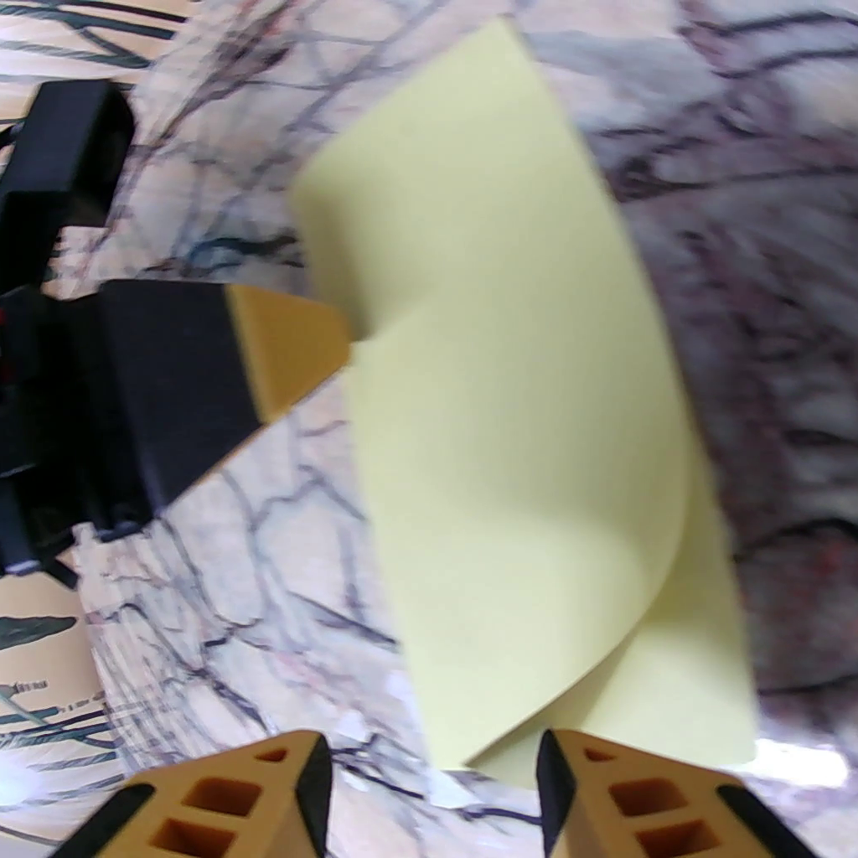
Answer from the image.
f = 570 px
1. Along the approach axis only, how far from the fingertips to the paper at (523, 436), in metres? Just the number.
0.06
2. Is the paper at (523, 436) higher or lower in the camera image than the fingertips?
higher
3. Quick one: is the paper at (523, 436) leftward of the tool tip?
no
